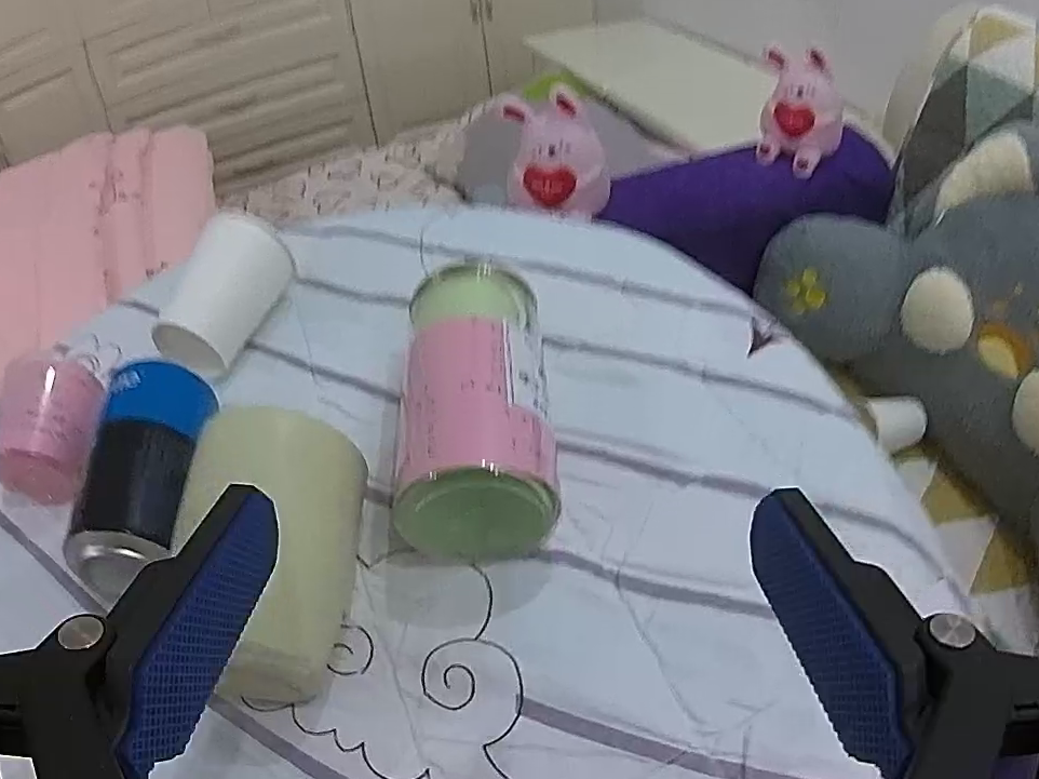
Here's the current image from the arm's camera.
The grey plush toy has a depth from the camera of 51.6 cm.
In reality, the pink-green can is 6.3 cm wide.
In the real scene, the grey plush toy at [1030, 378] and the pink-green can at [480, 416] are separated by 59.4 cm, point to point.
